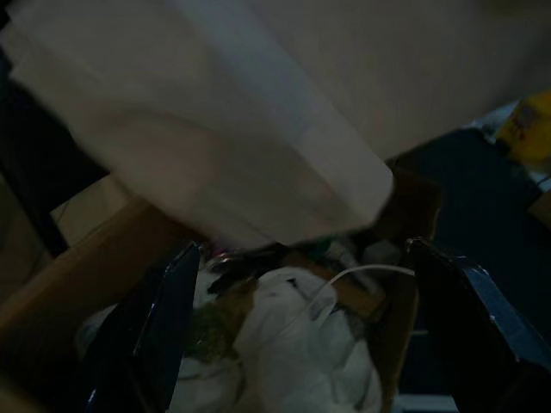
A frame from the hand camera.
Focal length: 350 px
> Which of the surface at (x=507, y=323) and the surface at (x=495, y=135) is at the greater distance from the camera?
The surface at (x=495, y=135).
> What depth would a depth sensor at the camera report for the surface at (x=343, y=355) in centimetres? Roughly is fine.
33cm.
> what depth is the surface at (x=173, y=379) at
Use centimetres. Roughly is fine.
8cm.
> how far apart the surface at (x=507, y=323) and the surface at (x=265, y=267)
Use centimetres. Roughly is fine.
36cm.
